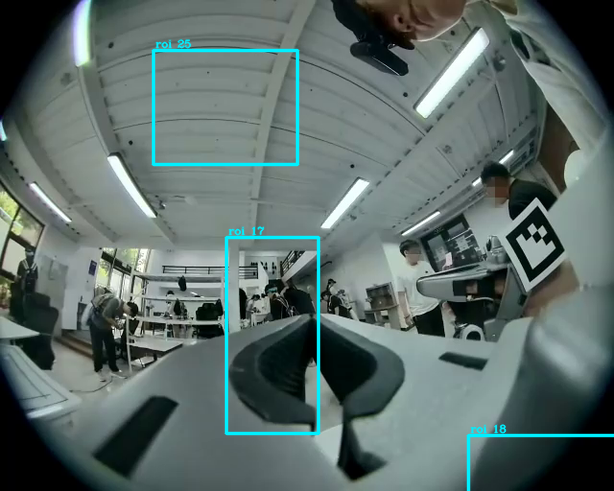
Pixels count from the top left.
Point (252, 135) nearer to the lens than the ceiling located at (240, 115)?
no
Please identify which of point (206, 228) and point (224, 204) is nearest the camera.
point (224, 204)
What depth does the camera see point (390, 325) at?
9.8 feet
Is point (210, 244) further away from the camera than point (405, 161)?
yes
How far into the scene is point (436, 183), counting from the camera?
8.1 feet
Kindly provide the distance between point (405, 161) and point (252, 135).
7.3 feet
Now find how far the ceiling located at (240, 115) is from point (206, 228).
8.3 feet
